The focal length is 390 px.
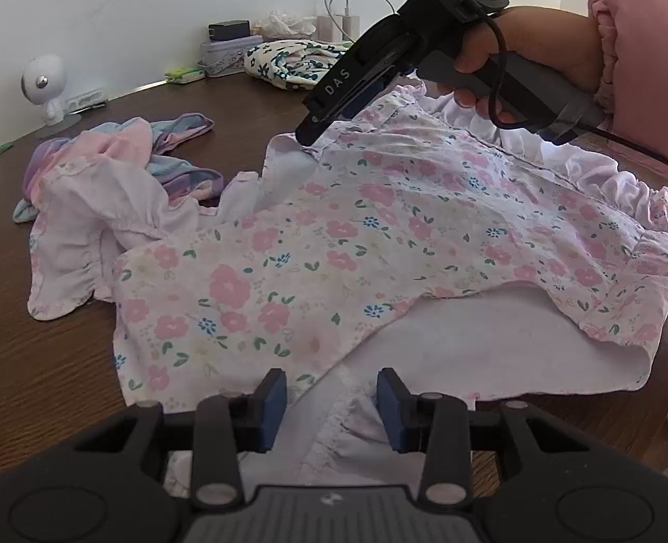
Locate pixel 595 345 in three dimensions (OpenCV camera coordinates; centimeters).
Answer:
(14.6, 4.0, 18.0)

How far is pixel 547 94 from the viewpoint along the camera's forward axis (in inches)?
7.55

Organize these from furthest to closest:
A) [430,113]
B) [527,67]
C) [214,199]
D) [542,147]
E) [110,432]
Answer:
[430,113], [542,147], [214,199], [527,67], [110,432]

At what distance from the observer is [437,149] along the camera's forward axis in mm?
321

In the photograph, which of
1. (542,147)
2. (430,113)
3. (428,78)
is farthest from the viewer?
(430,113)

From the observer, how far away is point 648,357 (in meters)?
0.140

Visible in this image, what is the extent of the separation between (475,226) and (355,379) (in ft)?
0.487

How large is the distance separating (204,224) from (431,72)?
18.1 centimetres

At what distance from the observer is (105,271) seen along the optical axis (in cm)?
21.1

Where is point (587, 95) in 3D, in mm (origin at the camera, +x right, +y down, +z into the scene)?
(156, -111, 186)

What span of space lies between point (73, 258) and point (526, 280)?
0.286 metres

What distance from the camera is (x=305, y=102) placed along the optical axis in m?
0.243

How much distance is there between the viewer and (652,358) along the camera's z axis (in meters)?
0.140

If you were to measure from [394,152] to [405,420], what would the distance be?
262mm

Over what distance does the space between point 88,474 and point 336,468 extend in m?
0.101

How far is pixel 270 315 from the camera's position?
0.191m

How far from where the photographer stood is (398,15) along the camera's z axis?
0.192m

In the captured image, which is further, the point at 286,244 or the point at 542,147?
the point at 542,147

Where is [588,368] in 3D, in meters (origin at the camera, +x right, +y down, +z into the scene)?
(0.134, 0.050, 0.169)

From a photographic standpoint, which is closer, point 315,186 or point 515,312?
point 515,312

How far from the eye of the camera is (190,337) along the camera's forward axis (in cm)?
17.8

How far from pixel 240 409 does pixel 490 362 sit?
126mm

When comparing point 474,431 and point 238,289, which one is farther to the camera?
point 238,289
